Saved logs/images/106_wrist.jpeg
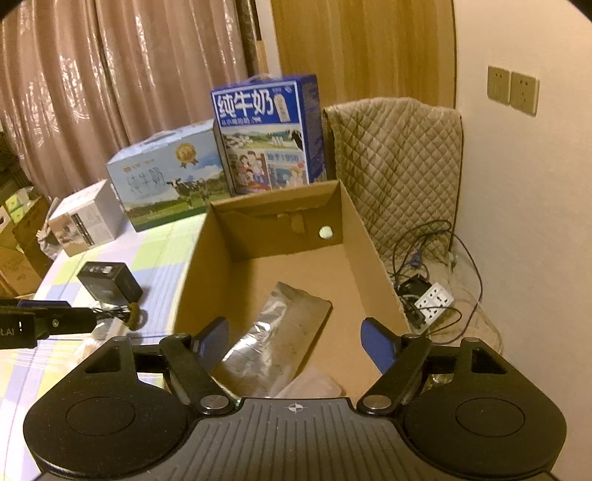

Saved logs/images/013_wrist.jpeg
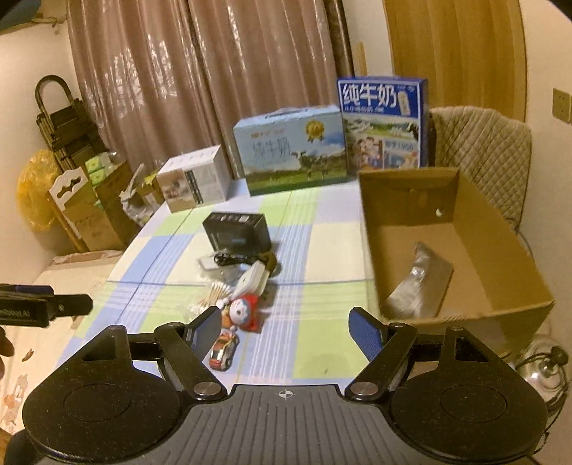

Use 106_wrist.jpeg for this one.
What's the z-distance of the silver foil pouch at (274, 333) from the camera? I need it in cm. I'd say 32.7 centimetres.
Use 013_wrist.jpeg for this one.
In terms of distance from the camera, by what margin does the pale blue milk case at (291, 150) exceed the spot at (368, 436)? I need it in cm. Depth difference is 61.6 centimetres.
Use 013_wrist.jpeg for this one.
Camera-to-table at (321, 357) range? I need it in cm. It's 34.6 centimetres away.
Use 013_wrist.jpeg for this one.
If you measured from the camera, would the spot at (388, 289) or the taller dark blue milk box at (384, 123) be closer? The closer one is the spot at (388, 289).
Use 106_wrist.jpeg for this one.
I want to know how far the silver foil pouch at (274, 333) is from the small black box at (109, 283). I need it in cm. Around 32.2 centimetres.
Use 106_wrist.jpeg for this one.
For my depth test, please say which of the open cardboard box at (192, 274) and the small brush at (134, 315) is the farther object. That's the small brush.
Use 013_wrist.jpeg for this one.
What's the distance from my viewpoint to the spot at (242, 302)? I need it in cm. Around 39.1 centimetres.
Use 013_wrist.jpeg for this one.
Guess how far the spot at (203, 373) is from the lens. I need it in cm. It's about 6.4 centimetres away.
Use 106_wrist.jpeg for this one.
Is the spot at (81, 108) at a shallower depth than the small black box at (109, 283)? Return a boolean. false
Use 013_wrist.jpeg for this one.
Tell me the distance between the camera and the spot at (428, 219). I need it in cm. The camera is 50.4 centimetres from the spot at (428, 219).
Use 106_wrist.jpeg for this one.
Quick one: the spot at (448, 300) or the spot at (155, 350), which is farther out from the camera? The spot at (448, 300) is deeper.
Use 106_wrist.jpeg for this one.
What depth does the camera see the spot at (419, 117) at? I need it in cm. Approximately 62.3 centimetres.
